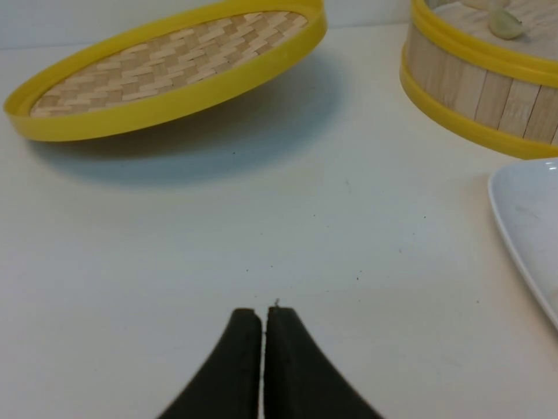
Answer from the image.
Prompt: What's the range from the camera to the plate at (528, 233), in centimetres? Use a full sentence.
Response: The plate at (528, 233) has a depth from the camera of 32.8 centimetres.

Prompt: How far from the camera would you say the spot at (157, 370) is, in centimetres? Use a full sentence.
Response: The spot at (157, 370) appears at a camera distance of 26.0 centimetres.

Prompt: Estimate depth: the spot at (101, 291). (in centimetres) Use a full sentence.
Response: Seen from the camera, the spot at (101, 291) lies at a depth of 29.7 centimetres.

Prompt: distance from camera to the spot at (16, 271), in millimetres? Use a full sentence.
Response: The z-distance from the camera to the spot at (16, 271) is 308 millimetres.

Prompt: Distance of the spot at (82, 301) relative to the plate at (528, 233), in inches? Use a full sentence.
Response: The real-world distance between the plate at (528, 233) and the spot at (82, 301) is approximately 10.5 inches.

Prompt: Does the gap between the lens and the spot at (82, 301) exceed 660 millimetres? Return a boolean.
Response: false

